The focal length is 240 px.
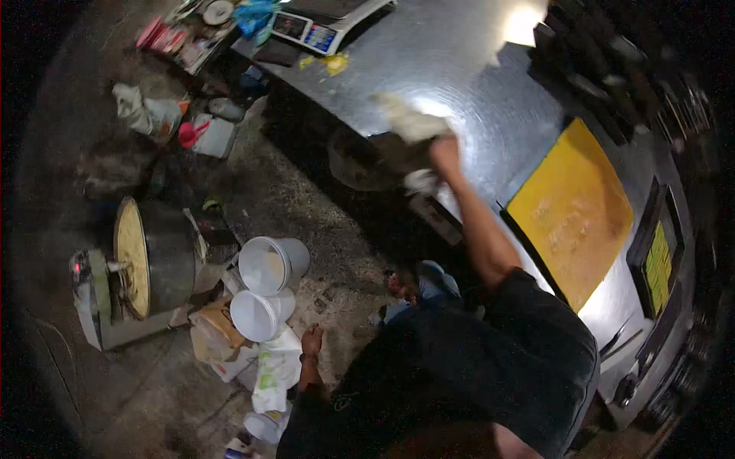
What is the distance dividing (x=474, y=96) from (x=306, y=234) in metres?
1.167

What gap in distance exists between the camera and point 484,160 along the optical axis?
1.735ft

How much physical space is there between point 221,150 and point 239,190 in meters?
0.320

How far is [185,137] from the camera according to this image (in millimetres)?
1097

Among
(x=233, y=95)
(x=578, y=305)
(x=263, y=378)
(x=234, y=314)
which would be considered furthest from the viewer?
(x=233, y=95)

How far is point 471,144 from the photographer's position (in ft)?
1.741

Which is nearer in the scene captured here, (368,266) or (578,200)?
(578,200)

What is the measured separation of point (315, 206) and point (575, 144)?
4.328 feet

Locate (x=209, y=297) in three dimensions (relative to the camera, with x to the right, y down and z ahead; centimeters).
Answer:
(-118.1, 49.8, 134.8)

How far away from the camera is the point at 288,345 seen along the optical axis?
121.1 centimetres

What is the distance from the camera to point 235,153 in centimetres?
139.9

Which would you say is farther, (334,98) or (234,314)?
(234,314)

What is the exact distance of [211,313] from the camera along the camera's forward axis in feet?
3.319

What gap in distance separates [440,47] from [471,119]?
0.268m

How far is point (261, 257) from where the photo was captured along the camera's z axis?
45.40 inches

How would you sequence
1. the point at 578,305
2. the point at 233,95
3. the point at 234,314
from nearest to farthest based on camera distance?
1. the point at 578,305
2. the point at 234,314
3. the point at 233,95

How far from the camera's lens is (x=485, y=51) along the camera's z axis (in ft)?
1.677

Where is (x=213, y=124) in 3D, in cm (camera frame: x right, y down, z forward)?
(-102.1, -66.6, 114.3)

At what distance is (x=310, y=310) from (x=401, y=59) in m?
1.376

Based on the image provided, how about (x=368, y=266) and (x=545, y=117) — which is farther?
(x=368, y=266)

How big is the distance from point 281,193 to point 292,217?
0.173 m

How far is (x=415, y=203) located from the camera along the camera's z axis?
39.93 inches

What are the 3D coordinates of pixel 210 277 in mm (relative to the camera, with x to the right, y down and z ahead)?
(-1011, 302, 1189)
